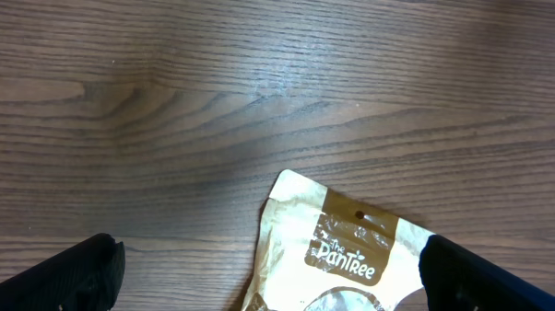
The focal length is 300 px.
What is the forward (approach-axis) distance from the jaw tips to the packet at pixel x=338, y=250? A rough figure will do. -> 11 centimeters.
Lateral offset, tool tip to the packet at pixel x=338, y=250? A rough figure will do. -> It's 6 centimeters right.
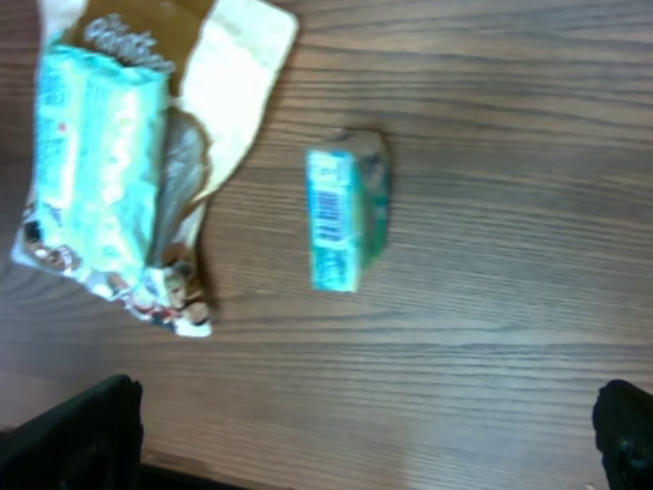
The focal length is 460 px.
What is the forward (approach-axis) distance from the jaw tips to the teal packet at pixel x=102, y=97? A rough figure will do. -> 16 centimeters.
Lateral offset, tool tip to the teal packet at pixel x=102, y=97? A rough figure will do. -> It's 14 centimeters left.
